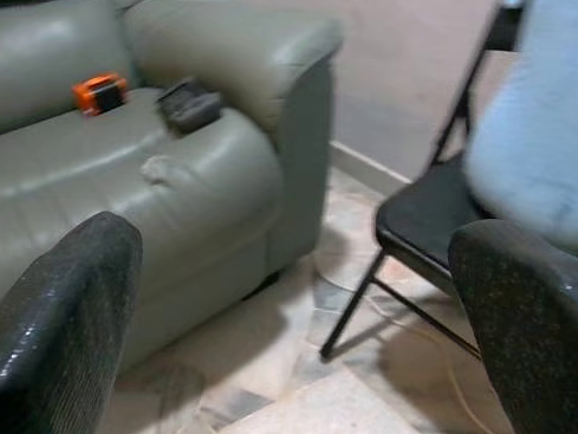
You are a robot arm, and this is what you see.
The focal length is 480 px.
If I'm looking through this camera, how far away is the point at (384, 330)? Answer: 104.0 cm
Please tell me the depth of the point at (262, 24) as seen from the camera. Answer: 92.1 cm
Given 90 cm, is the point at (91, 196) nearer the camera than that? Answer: Yes
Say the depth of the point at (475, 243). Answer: 9.1 cm
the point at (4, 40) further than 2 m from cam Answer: No
